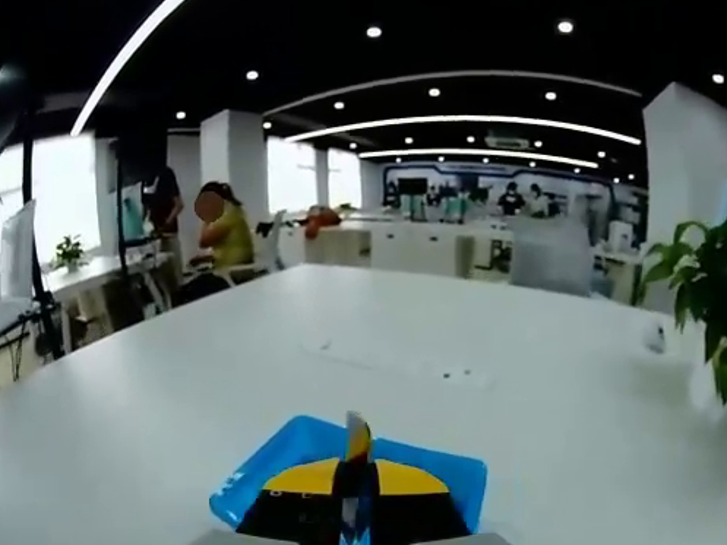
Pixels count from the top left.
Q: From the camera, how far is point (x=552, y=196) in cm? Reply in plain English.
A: Looking through the camera, point (x=552, y=196) is about 457.7 cm away.
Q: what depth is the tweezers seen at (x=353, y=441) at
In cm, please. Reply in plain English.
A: The estimated depth of the tweezers seen at (x=353, y=441) from the camera is 8.0 cm.
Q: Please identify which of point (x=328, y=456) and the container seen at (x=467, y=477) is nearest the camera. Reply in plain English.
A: Out of point (x=328, y=456) and the container seen at (x=467, y=477), closest to the camera is the container seen at (x=467, y=477).
